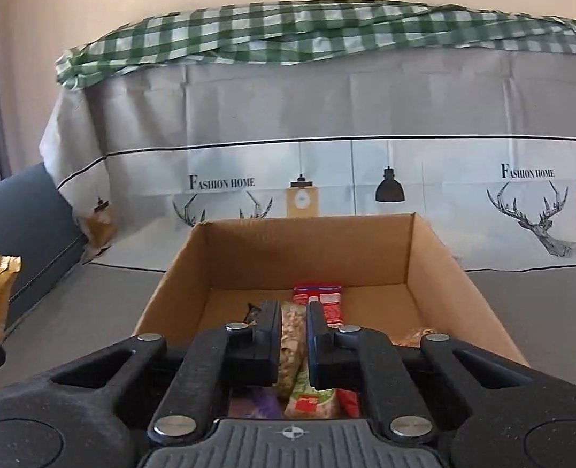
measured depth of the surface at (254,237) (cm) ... 50.6
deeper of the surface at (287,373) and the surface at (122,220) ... surface at (122,220)
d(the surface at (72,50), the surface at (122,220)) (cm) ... 39.4
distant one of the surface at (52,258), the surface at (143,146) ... surface at (143,146)
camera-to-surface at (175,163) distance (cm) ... 75.0
